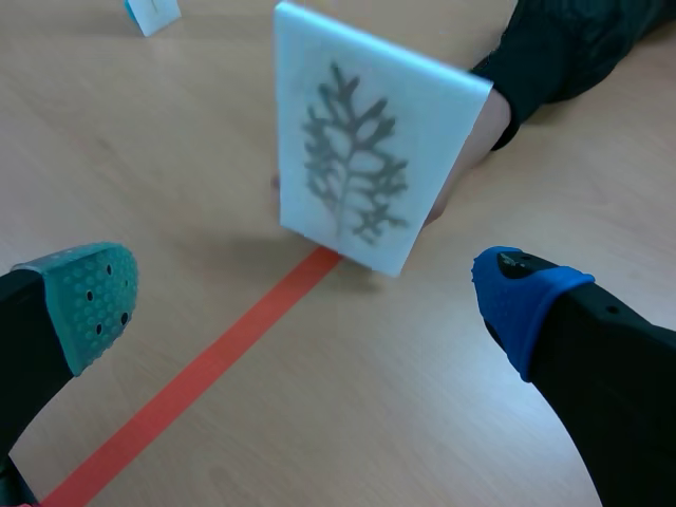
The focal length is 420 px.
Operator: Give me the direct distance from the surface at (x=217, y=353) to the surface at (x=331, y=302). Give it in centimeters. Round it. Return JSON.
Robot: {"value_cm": 8}
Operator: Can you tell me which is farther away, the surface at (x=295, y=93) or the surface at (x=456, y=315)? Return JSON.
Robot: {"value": "surface at (x=456, y=315)"}
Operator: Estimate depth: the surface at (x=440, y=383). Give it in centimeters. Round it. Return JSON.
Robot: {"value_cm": 27}
